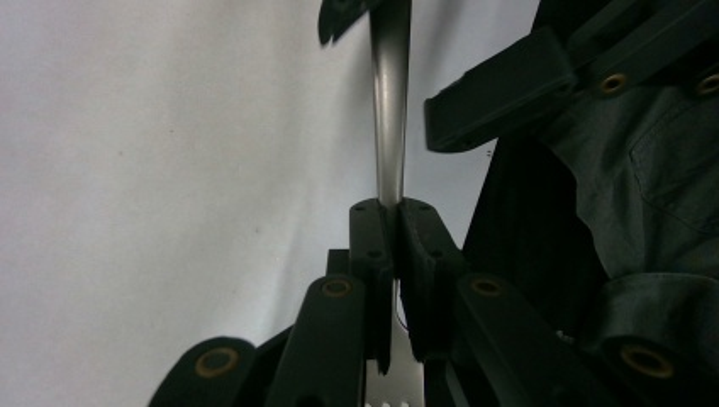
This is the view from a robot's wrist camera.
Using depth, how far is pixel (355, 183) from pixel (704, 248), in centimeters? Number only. 21.4
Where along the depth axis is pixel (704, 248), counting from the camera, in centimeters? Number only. 21.3
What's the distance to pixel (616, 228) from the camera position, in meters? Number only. 0.237
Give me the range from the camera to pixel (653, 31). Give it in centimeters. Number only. 7.4
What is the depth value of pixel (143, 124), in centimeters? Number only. 13.5
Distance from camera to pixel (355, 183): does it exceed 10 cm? yes
